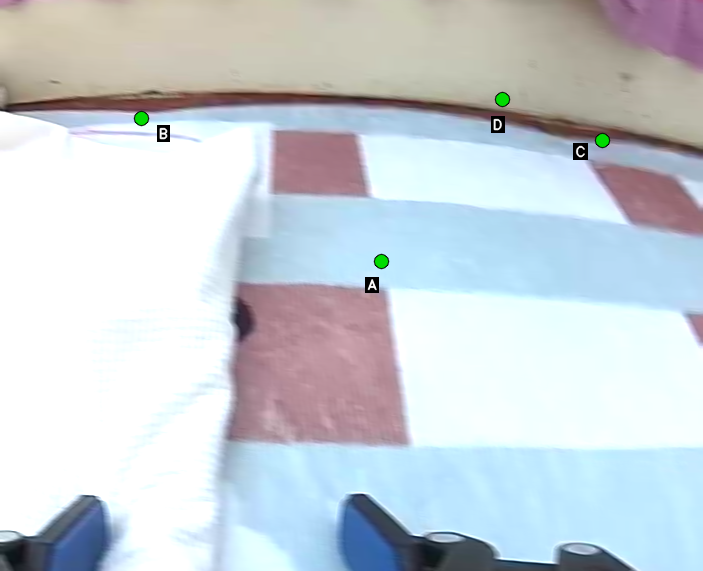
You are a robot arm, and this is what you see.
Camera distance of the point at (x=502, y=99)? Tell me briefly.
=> Roughly 14.4 inches from the viewpoint.
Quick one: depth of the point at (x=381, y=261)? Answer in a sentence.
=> I'd say 9.7 inches.
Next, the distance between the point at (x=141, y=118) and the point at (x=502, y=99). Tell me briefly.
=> About 8.5 inches, straight-line.
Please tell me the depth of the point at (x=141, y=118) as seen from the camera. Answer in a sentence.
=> It's roughly 12.9 inches from the lens.
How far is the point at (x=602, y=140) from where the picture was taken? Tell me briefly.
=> Somewhere near 14.6 inches.
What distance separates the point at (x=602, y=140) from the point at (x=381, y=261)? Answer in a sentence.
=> I get 8.5 inches.
